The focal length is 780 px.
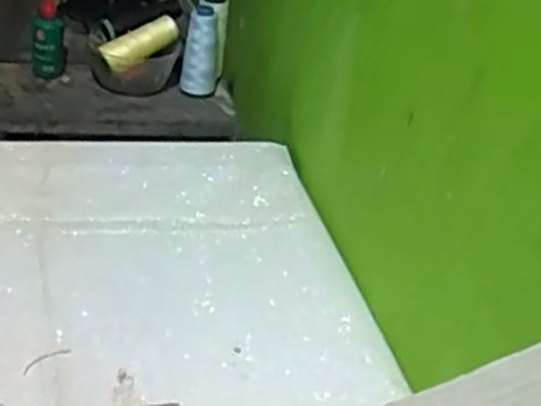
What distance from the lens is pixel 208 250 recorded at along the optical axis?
29.52 inches

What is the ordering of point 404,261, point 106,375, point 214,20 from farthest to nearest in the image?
point 214,20
point 404,261
point 106,375

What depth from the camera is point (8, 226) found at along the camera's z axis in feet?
2.41

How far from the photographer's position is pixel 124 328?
640 mm

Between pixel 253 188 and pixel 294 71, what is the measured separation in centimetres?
21.8

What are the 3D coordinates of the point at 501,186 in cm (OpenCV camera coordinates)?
(15.2, -1.0, 57.1)

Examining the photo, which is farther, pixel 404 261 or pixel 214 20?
pixel 214 20

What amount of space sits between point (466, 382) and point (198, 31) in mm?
700

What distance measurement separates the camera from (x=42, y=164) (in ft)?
2.67

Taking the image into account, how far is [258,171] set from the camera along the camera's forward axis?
867 mm

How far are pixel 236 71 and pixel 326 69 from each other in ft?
0.76

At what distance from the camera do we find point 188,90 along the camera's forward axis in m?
1.04

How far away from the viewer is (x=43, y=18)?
100.0 cm

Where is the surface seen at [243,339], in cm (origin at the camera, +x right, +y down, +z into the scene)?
(-2.5, 11.3, 65.0)

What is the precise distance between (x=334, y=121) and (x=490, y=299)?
402 mm

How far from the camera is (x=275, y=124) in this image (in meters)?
1.06

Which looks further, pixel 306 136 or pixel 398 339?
pixel 306 136

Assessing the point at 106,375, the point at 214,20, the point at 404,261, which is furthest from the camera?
the point at 214,20

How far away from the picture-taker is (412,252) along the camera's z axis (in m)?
0.67

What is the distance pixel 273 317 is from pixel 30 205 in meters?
0.28

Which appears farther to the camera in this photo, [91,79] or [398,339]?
[91,79]

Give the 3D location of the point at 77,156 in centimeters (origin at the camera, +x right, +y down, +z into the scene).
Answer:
(-21.4, -5.1, 83.8)

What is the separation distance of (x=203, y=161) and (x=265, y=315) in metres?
0.25
